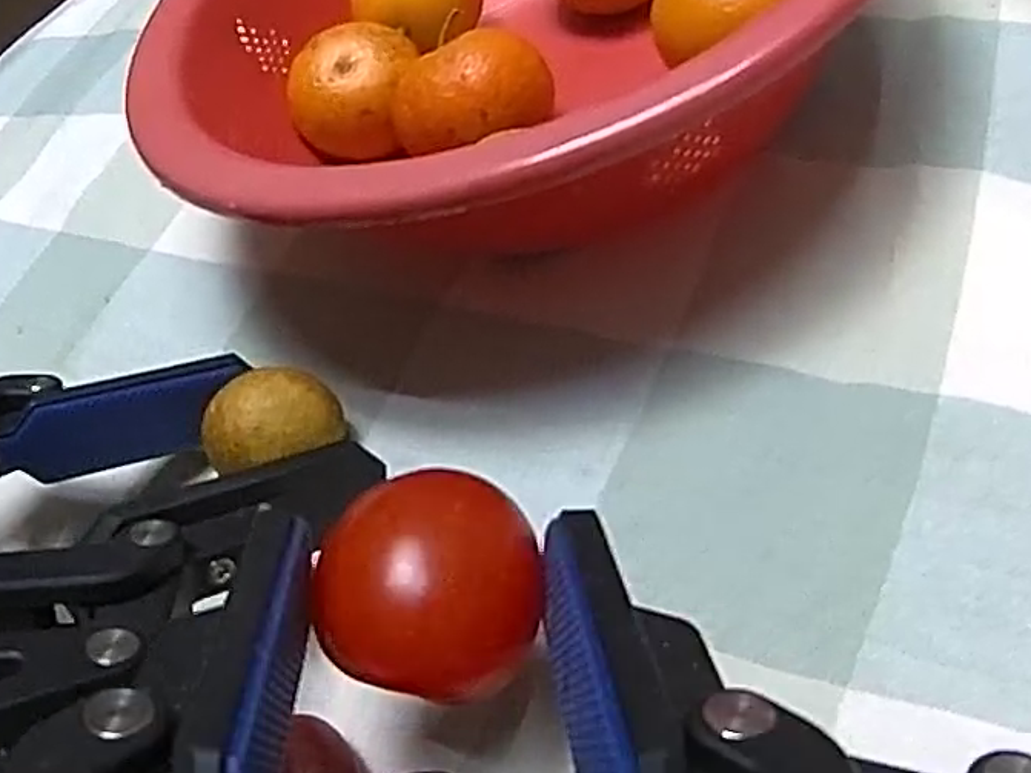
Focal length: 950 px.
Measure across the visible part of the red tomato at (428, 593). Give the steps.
Real size ≈ 3.0 cm
Opposite edges: (401, 695), (461, 471)
Apparent size = √((461 - 401)² + (695 - 471)²) = 232 px
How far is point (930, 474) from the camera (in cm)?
14.0
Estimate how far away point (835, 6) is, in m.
0.134
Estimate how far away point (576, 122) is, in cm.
14.1
